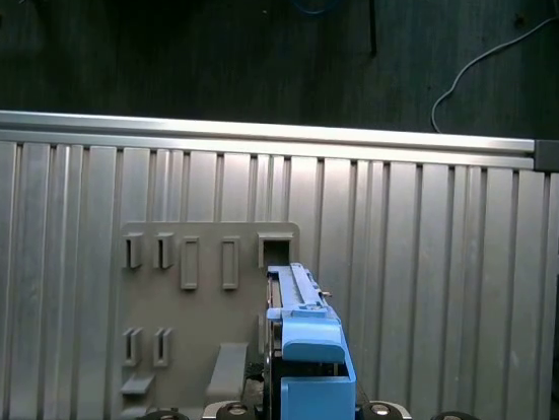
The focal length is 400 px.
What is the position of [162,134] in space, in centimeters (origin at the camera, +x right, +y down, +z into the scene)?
(-13.8, -8.9, 47.3)

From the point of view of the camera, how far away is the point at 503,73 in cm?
135.2

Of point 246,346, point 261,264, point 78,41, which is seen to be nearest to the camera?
point 261,264

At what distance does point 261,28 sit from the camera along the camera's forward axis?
1.32 meters

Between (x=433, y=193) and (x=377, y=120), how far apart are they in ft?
2.97

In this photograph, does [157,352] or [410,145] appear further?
[410,145]

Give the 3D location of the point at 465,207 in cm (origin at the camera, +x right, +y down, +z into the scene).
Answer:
(22.5, -0.3, 48.6)

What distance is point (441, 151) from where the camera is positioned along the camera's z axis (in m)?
0.48

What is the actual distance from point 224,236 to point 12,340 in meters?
0.28

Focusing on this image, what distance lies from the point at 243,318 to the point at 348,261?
140 mm

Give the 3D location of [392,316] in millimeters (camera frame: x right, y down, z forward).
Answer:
(135, 127, 482)

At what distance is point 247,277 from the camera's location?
46.7 cm

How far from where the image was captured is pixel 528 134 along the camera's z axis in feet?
4.45

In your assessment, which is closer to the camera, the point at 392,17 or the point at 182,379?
the point at 182,379

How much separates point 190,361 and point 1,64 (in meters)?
1.33

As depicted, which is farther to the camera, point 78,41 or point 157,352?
point 78,41

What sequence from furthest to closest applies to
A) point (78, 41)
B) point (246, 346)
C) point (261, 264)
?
point (78, 41), point (246, 346), point (261, 264)

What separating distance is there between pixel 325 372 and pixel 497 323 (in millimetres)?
459

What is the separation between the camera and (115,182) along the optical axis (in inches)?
18.56

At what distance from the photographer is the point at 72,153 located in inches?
18.49

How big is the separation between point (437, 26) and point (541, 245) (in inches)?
43.30

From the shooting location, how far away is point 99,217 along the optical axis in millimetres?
470

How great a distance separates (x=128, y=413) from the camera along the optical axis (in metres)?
0.43
